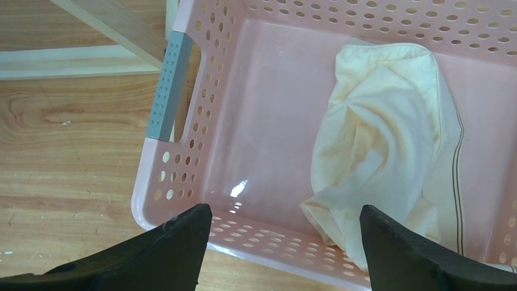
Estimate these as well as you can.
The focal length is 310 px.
what's the side-to-side gap from the fingers to the pink basket located at (211, 108)
Report lengths in inches. Answer: left by 3 in
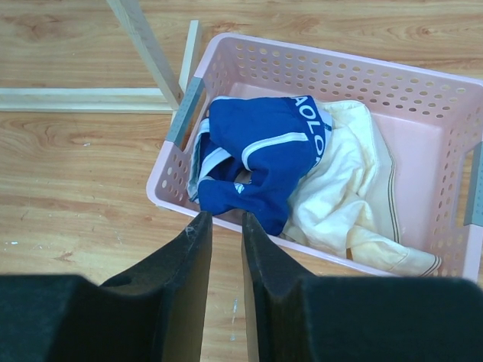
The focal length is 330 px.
what's the side-to-side gap from the fingers to the cream underwear located at (347, 194)
Report lengths in inches. Answer: right by 4 in
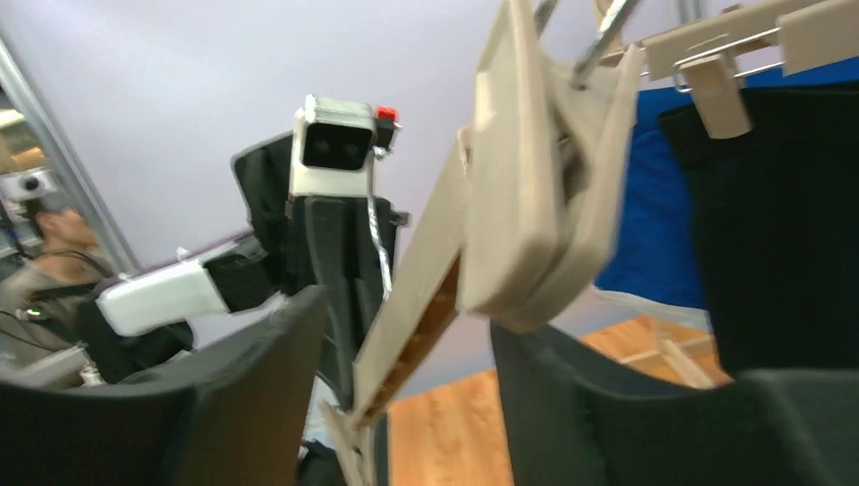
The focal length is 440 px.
what's the side-to-side gap from the fingers to the blue underwear located at (649, 234)
Report lengths in inches. Answer: right by 7 in
